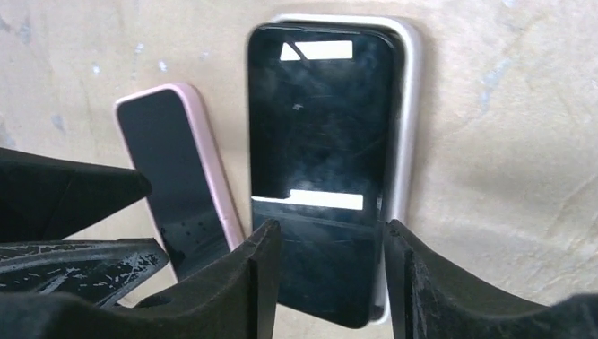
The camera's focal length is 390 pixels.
Input: How far off is the pale case at (407, 127) from whoever took this picture?
Output: ~6.3 inches
Input: is the point at (236, 256) more distant from the lens than the point at (307, 277)
Output: No
Input: Measure the straight-line distance from the pale case at (407, 127) to the black phone at (319, 145).
Output: ~1.6 inches
Input: What's the depth to the black phone at (319, 145)?
Output: ~6.9 inches
